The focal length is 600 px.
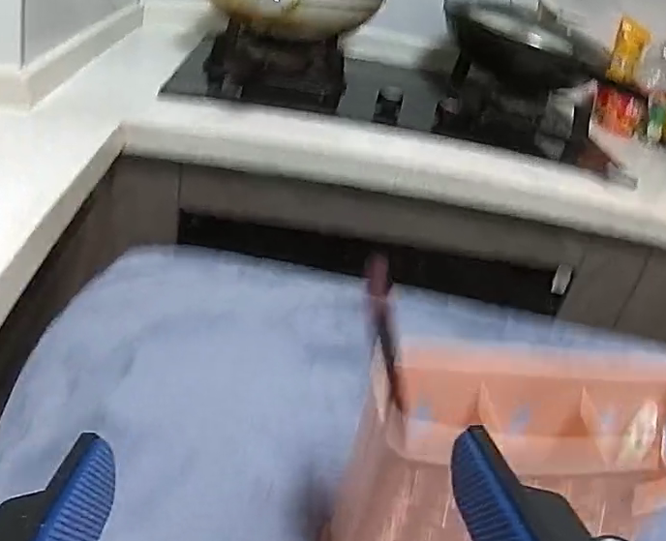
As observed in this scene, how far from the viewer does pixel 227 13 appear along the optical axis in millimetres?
869

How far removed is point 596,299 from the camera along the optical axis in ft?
2.945

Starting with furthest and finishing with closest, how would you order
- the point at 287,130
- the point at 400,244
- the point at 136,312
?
the point at 400,244 → the point at 287,130 → the point at 136,312

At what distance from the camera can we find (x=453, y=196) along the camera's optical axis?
30.66 inches

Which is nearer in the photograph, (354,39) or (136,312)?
(136,312)

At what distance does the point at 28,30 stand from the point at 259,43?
1.328 ft

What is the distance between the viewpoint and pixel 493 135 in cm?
92.1

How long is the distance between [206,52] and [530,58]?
56.3 centimetres

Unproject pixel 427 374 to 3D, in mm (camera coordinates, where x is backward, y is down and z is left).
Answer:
(-288, 51, -47)

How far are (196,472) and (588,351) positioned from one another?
40.1 centimetres

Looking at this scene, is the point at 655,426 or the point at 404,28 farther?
the point at 404,28

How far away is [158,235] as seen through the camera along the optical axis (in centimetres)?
80.9

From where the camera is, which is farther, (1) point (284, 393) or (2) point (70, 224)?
(2) point (70, 224)

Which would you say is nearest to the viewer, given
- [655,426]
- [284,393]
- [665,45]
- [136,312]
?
[655,426]

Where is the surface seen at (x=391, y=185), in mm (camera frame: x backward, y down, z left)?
(-766, -110, -77)

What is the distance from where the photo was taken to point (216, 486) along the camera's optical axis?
0.357 meters

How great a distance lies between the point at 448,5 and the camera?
97.0 centimetres

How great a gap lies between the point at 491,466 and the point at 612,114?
1.255 metres

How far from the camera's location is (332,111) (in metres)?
0.854

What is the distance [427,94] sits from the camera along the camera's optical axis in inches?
40.80

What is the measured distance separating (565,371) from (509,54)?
2.495ft

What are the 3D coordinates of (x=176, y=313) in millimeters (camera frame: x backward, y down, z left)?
(-496, 36, 133)

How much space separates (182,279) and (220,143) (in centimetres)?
25.0
